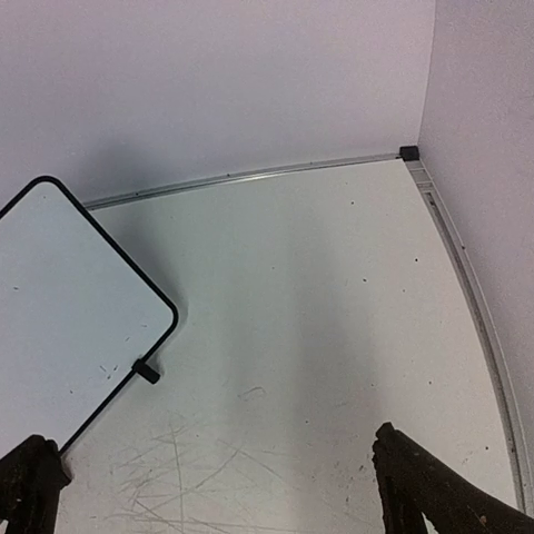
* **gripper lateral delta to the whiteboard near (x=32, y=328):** Left by 17 cm
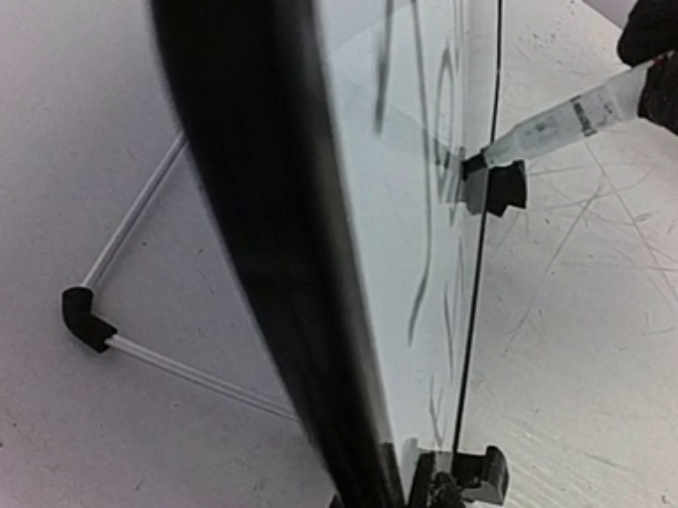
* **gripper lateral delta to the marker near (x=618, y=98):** Right by 4 cm
